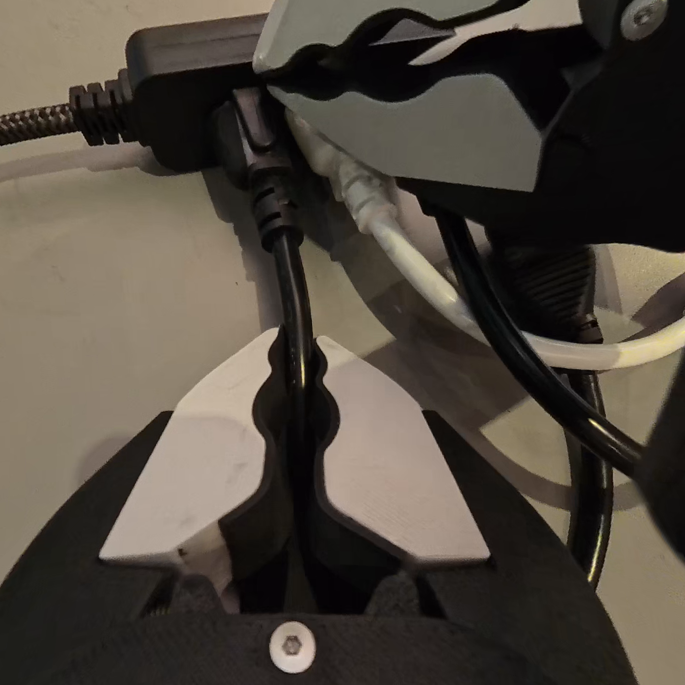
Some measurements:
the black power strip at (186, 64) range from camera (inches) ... 5
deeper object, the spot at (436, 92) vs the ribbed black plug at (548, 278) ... ribbed black plug at (548, 278)
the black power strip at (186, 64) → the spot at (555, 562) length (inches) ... 6
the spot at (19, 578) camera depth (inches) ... 2
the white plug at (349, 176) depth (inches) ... 5
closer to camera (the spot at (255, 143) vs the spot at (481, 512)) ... spot at (481, 512)
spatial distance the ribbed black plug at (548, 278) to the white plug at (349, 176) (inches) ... 3
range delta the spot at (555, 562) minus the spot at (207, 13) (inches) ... -5
